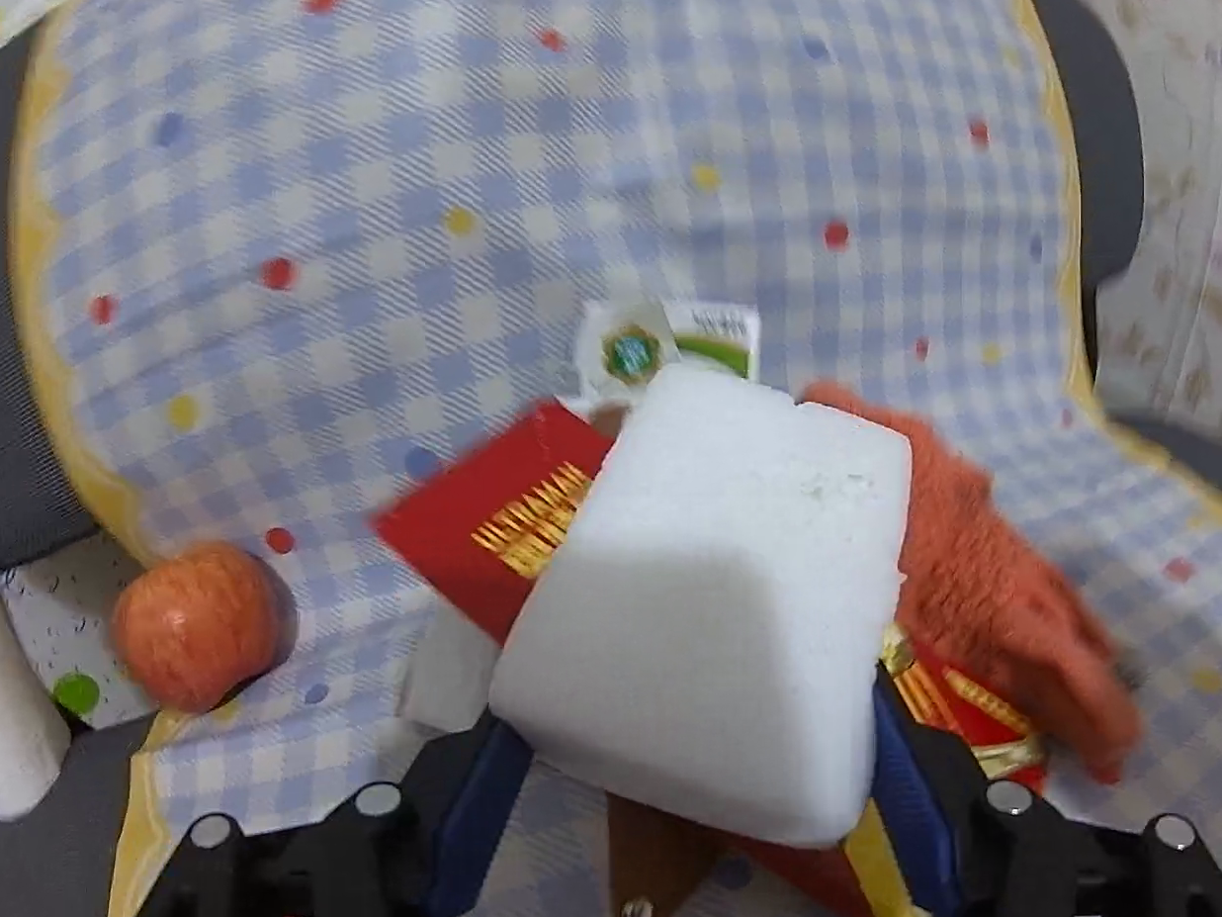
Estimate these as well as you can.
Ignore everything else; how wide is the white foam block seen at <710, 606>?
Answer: 0.062 meters
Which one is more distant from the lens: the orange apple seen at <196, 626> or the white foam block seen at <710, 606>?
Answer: the orange apple
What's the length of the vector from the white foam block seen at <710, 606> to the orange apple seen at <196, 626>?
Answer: 0.208 meters
